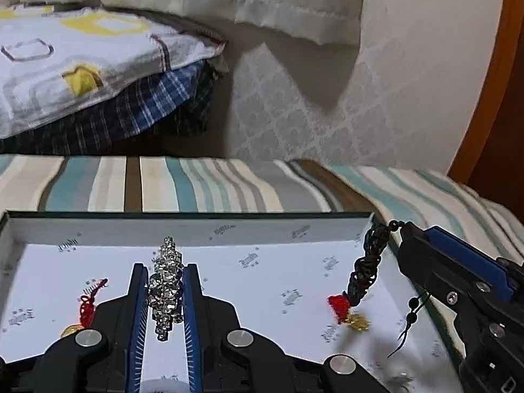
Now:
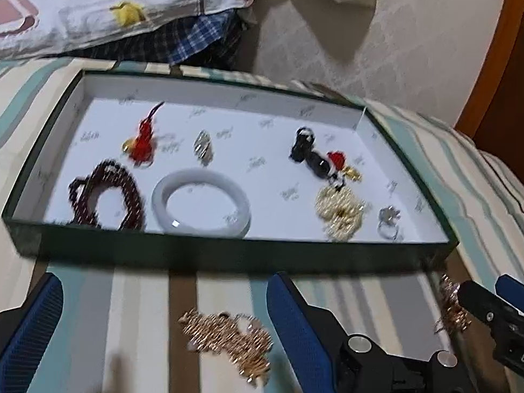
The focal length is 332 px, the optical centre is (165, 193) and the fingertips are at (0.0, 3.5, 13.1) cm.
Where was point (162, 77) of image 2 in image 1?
[110, 216]
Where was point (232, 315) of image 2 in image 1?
out of view
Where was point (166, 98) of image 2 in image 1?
[118, 239]
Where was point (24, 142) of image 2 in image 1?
out of view
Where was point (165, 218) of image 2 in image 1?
out of view
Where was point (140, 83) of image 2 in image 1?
[82, 226]
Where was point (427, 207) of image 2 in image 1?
[446, 355]
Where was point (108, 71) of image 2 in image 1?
[41, 206]
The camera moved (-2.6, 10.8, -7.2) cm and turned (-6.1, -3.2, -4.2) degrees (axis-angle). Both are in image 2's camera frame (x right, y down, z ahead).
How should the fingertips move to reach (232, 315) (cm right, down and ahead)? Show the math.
Same point in image 1: out of view, so can't triangulate
Depth by eye: about 17.9 cm
Right of the camera: about 3.8 cm
Down from the camera: about 7.1 cm
From the fingertips = (right, down, depth) - fingertips = (3.8, 7.1, 17.9) - (0.0, 3.5, 13.1) = (3.8, 3.6, 4.8) cm
Would closing now pinch that exact spot? no
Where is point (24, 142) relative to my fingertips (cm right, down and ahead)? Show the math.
Same point in image 1: out of view, so can't triangulate
Depth by eye: about 27.7 cm
Right of the camera: about -12.7 cm
Down from the camera: about -4.5 cm
From the fingertips = (right, down, depth) - fingertips = (-12.7, -4.5, 27.7) - (0.0, 3.5, 13.1) = (-12.7, -8.0, 14.6) cm
Would closing now pinch that exact spot? no
